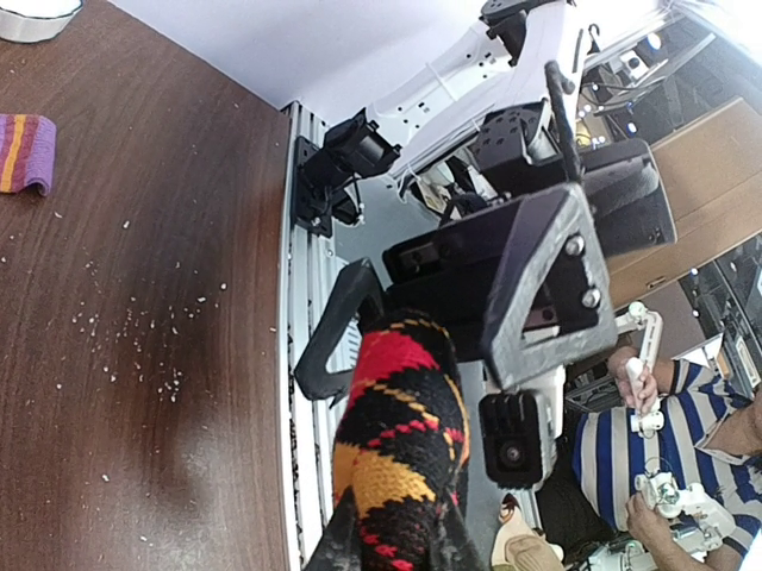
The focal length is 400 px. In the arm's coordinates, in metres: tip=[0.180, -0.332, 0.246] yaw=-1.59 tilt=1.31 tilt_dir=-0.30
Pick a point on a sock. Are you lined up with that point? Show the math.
Sock: at (399, 428)
Spot straight below the gripper: (147, 532)
Offset right in the picture: about -0.016 m (as if seen from straight overhead; perspective puts the point's pixel right of the landing spot)
Offset up in the picture: about 0.012 m
Picture right, in the arm's axes = (cos(yaw), sin(yaw)) = (cos(-1.59), sin(-1.59)) = (-0.019, -1.000)
Picture up, in the arm's axes = (-sin(yaw), cos(yaw)) = (1.000, -0.019)
Move = offset right * picture right + offset up * picture up = -0.016 * (-0.019, -1.000) + 0.012 * (1.000, -0.019) = (0.012, 0.016) m
Goal = tip + move = (0.180, -0.332) + (0.012, 0.016) = (0.192, -0.316) m
Length of the move = sqrt(0.012^2 + 0.016^2) = 0.02000 m
Lined up (within 0.02 m)? 0.02000 >= 0.02, so no
